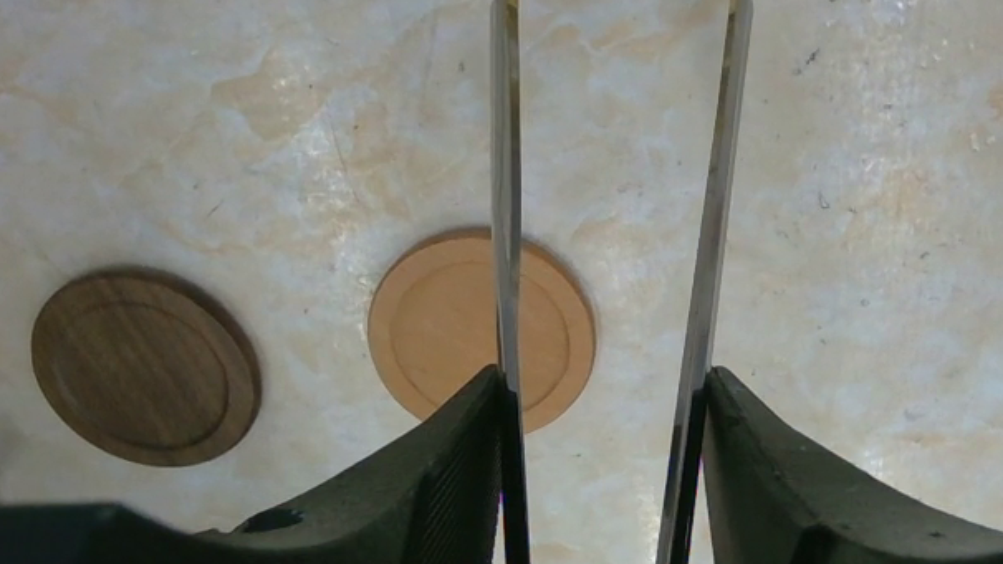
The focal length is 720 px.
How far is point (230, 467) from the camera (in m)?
0.31
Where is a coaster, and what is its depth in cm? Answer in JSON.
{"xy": [146, 369], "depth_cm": 28.7}
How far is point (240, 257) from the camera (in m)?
0.28
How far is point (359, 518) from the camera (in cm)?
7.3
